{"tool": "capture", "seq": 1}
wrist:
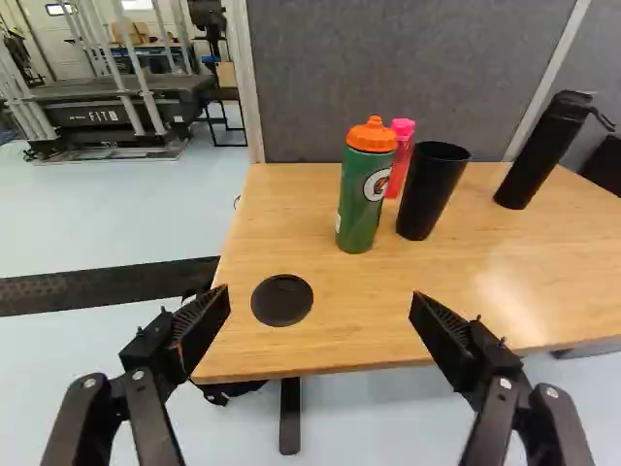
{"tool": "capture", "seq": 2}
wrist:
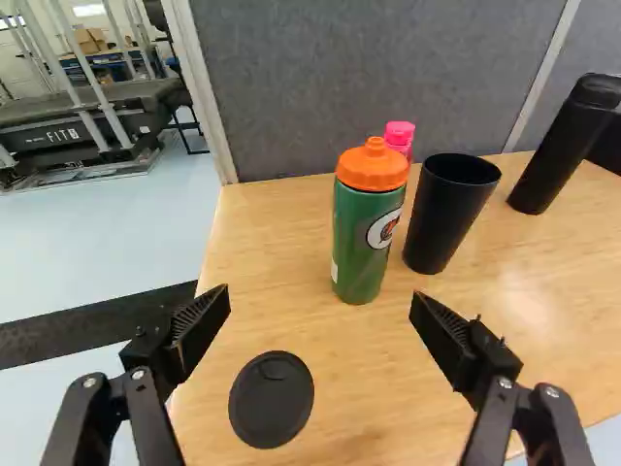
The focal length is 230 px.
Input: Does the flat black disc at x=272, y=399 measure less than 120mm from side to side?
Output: Yep.
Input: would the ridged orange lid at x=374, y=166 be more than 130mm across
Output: Nope.
